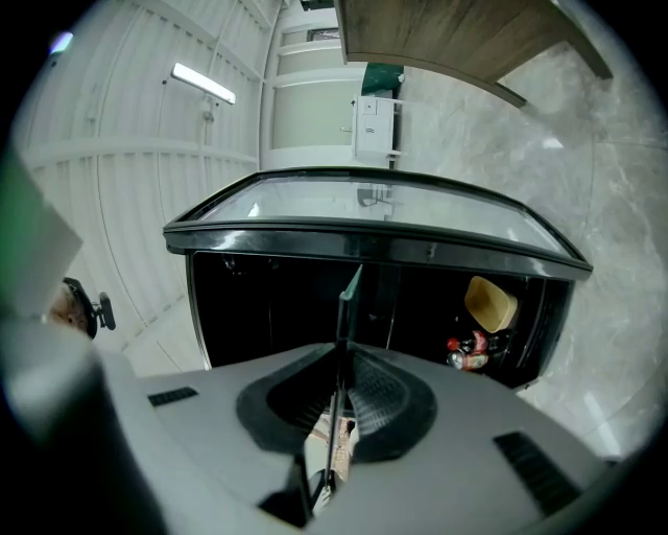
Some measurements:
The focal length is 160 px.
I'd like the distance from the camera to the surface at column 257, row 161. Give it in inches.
Looking through the camera, the surface at column 257, row 161 is about 103.9 inches away.
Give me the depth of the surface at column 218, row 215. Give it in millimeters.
The z-distance from the camera to the surface at column 218, row 215 is 261 millimeters.
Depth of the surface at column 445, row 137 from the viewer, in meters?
Seen from the camera, the surface at column 445, row 137 lies at a depth of 0.901 meters.
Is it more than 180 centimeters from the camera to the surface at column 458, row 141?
No
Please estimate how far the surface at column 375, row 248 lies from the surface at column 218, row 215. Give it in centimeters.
The real-world distance between the surface at column 375, row 248 and the surface at column 218, row 215 is approximately 30.5 centimeters.
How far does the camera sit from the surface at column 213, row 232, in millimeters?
From the lens, the surface at column 213, row 232 is about 190 millimeters away.
